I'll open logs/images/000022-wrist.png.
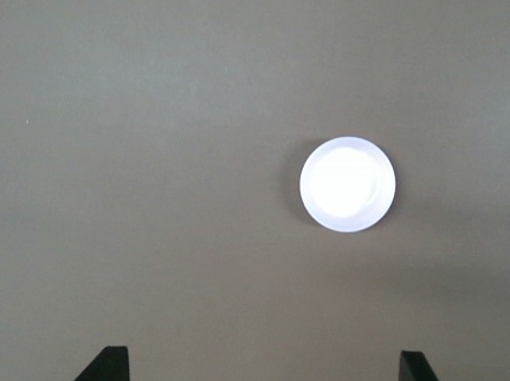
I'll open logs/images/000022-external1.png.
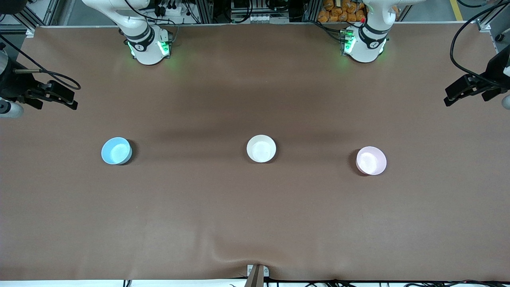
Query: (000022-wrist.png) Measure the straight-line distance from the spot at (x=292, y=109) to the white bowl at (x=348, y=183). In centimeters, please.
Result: about 12.6 cm
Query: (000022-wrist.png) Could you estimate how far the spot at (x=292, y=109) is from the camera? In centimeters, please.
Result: about 61.5 cm
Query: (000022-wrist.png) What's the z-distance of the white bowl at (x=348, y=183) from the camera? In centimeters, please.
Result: about 61.3 cm
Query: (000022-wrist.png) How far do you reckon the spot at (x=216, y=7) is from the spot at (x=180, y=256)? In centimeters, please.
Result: about 34.2 cm
